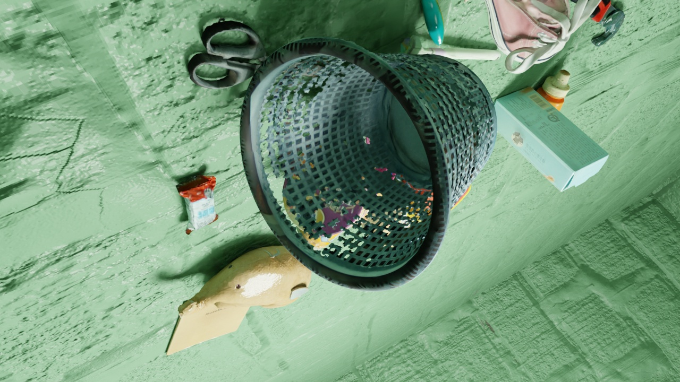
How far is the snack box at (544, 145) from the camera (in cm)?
75.3
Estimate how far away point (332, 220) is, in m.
0.698
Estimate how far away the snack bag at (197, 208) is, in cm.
56.3
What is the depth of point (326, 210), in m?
0.584
